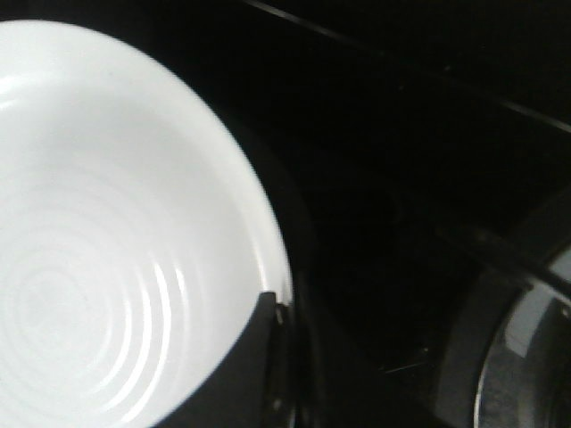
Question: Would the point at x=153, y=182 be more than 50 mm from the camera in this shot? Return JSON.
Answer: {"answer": true}

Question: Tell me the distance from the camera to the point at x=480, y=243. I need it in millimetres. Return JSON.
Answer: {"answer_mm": 136}

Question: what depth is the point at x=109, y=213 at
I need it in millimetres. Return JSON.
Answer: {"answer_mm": 126}

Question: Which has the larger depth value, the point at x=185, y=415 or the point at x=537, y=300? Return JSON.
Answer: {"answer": "point at x=537, y=300"}

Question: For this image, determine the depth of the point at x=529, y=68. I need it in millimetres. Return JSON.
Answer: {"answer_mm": 142}

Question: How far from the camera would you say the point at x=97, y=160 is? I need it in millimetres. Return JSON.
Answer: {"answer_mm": 126}

